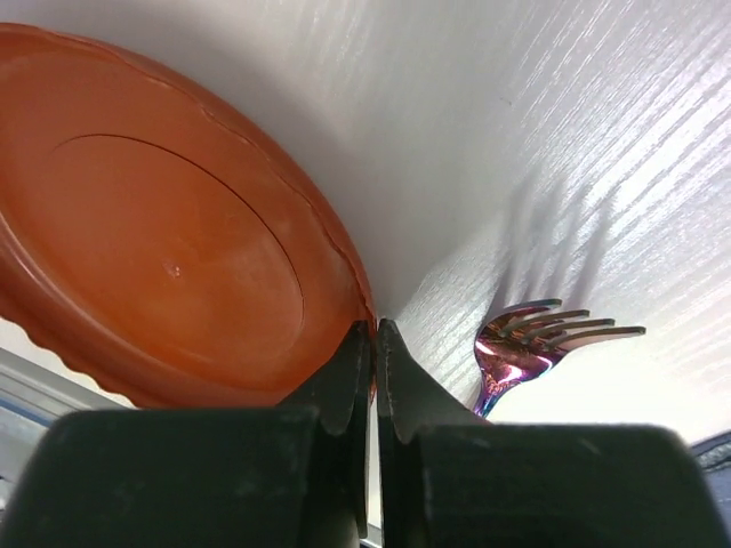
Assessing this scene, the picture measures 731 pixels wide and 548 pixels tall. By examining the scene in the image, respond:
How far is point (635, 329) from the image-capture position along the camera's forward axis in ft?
0.409

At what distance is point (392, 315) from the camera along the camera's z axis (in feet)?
0.492

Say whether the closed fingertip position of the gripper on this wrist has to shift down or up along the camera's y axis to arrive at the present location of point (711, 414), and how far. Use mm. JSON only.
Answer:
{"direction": "down", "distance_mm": 25}

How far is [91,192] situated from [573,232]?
0.140 m

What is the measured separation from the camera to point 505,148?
102 millimetres

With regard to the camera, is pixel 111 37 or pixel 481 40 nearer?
pixel 481 40

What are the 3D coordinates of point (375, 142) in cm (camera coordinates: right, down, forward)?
(0.1, -3.3, 11.0)

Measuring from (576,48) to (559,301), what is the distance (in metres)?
0.066

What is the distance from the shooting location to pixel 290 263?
13.5cm

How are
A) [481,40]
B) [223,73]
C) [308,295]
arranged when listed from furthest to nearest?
[308,295]
[223,73]
[481,40]

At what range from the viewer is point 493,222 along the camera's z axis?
115mm

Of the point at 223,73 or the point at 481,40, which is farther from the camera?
the point at 223,73

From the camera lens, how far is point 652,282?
0.371 feet

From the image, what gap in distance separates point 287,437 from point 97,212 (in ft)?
0.459

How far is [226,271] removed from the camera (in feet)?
0.471

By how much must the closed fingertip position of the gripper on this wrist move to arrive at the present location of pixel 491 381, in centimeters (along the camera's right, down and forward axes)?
(4.1, 1.8, 0.5)

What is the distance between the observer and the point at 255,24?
0.100 metres

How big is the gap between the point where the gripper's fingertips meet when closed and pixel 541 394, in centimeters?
6.3

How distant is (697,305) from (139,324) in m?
0.184

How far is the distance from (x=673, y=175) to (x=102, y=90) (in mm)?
138

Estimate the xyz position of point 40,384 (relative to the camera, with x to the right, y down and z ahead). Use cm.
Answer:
(-21.6, 7.1, 28.8)

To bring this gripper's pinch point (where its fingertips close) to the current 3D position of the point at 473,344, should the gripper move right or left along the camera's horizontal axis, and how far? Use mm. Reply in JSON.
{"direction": "right", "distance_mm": 33}

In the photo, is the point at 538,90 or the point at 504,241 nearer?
the point at 538,90

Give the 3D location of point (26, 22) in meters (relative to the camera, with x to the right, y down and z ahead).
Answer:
(-0.091, -0.067, 0.117)

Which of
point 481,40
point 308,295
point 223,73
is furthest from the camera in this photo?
point 308,295

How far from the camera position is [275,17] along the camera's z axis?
9.8 centimetres

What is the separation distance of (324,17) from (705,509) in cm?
10.1
